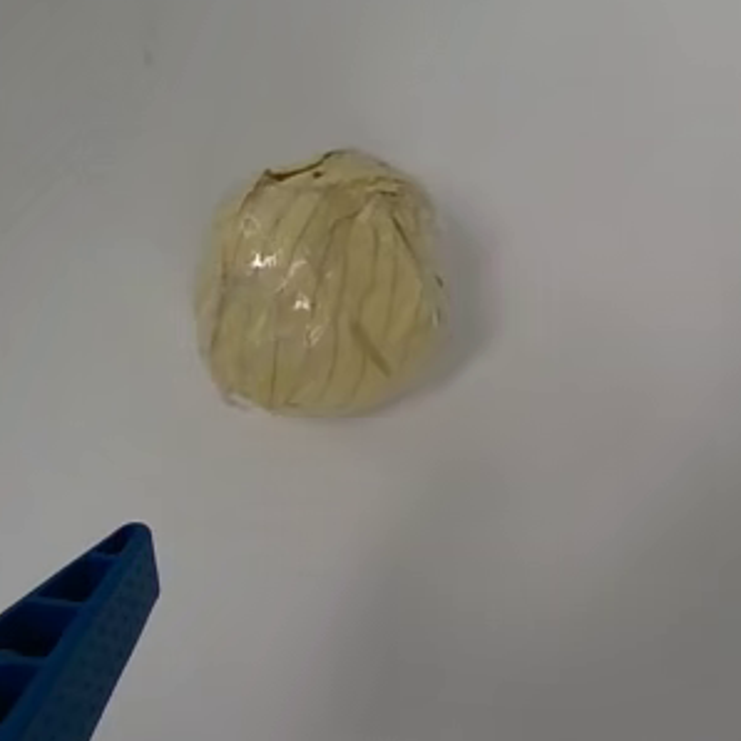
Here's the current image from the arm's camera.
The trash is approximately 5.8cm in width.
